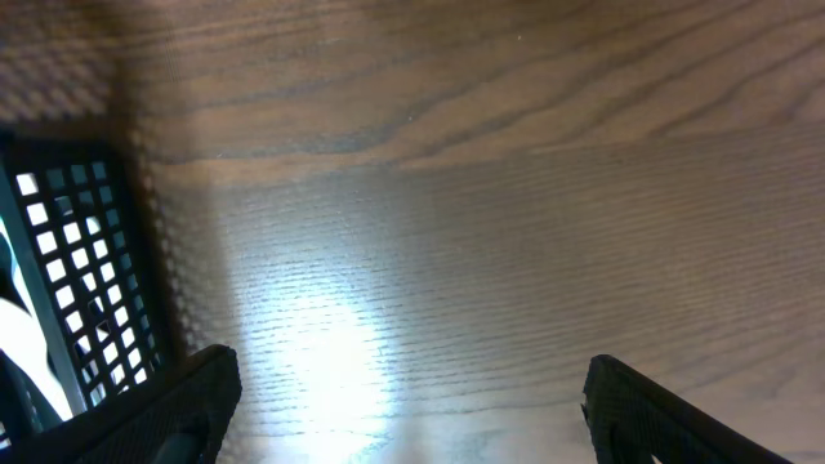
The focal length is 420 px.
Prompt: How far to the side of the end effector does the black basket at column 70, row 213 lie?
Response: 6.0 in to the left.

Prompt: how far till the fingertips are even with the black basket
Response: 3.9 in.

